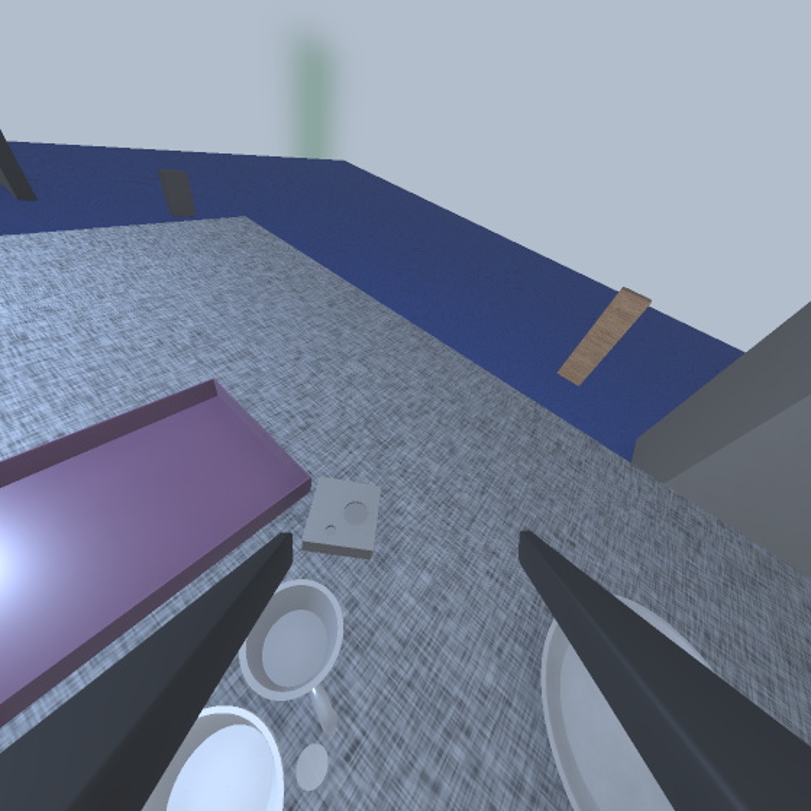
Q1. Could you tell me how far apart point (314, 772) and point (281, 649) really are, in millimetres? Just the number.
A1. 85

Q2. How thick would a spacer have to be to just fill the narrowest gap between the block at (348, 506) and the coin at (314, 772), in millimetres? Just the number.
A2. 140

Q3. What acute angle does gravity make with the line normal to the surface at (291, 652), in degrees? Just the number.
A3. 0

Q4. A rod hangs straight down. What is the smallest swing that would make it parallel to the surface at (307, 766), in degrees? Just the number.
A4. 90

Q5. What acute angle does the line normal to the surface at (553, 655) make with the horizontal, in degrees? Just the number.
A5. 57

